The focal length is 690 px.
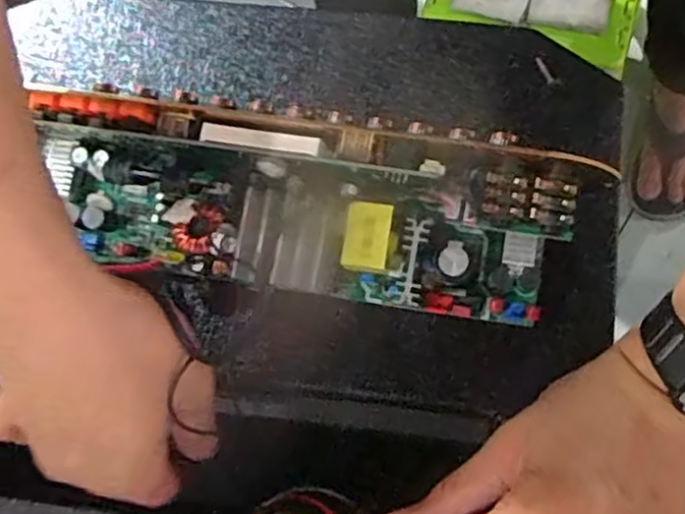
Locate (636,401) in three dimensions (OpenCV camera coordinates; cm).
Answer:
(11.2, 5.5, 25.2)

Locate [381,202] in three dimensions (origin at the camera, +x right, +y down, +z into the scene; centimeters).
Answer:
(1.8, -2.3, 30.1)

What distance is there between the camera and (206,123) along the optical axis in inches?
11.87

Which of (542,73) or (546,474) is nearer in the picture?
(546,474)

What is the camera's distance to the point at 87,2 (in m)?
0.398

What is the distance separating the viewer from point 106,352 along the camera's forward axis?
256mm

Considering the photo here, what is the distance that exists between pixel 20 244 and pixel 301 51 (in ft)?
0.634

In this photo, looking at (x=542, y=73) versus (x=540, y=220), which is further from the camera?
(x=542, y=73)

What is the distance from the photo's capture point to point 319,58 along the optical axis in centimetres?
36.9

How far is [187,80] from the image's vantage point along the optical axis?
0.378 metres

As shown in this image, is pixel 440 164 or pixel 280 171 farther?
pixel 280 171

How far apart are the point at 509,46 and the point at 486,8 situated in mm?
435

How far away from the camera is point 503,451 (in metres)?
0.272

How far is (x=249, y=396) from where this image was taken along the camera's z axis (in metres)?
0.328

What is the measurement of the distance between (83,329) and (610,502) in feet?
0.621

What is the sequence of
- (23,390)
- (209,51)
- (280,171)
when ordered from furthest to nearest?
(209,51) > (280,171) > (23,390)

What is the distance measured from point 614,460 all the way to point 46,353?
198mm

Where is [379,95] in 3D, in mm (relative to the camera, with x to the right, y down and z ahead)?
(20, -83, 356)

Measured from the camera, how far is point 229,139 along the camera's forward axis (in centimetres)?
30.0

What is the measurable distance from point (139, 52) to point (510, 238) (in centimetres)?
22.6

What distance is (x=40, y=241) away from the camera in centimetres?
23.5

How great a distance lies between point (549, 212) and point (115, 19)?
26.2cm

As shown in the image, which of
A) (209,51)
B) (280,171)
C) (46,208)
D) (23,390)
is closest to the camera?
(46,208)
